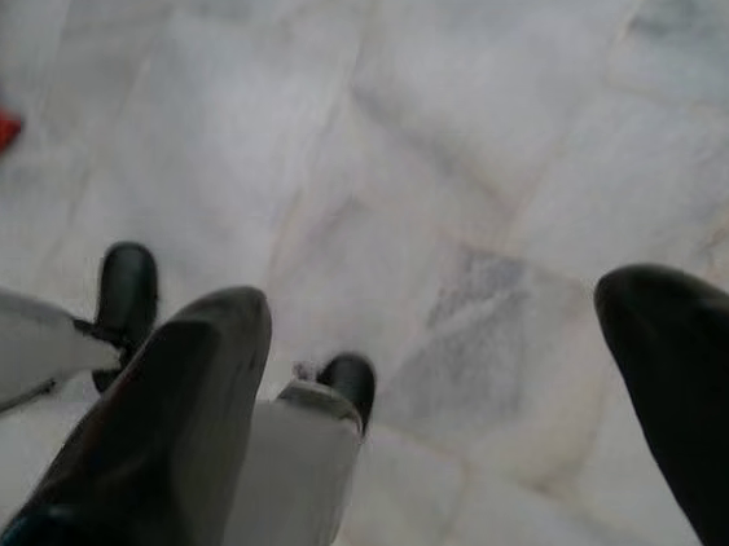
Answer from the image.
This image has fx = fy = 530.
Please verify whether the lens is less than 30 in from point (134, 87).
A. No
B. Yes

B

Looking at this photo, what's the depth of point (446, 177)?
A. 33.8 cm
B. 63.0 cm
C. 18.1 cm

B

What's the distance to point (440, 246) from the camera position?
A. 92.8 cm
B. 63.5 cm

B

